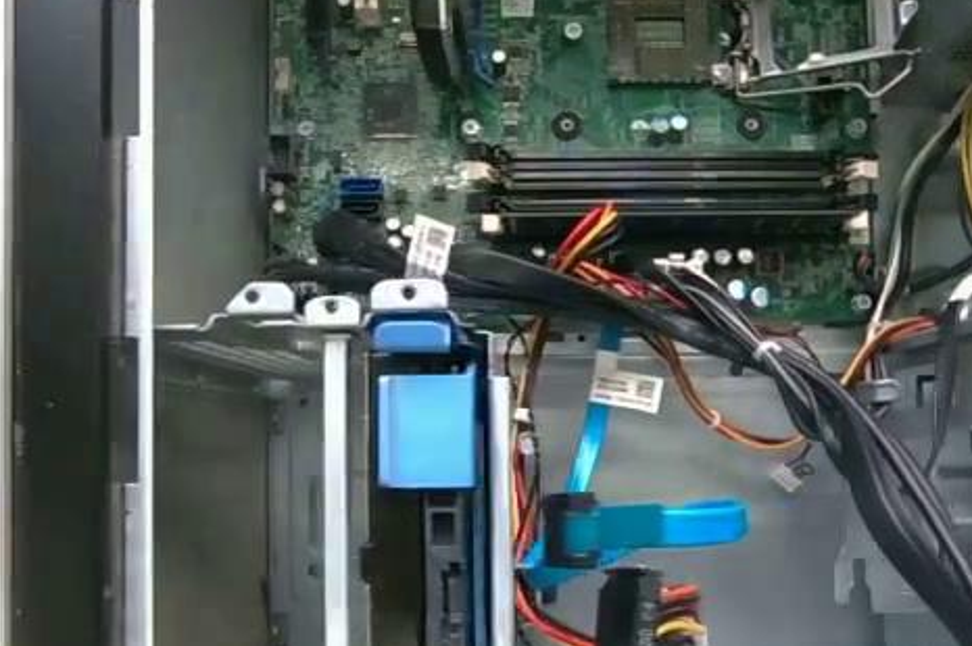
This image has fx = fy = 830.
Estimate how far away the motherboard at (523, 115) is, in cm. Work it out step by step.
Physical size: about 24.6 cm
Edges: (272, 115), (870, 115)
Apparent size = 870 - 272 = 598 px
Distance = focal length * physical size / apparent size = 830 * 24.6 / 598 = 34.1 cm
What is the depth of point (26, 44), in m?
0.176
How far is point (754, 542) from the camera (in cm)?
35.1
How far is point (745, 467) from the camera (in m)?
0.352
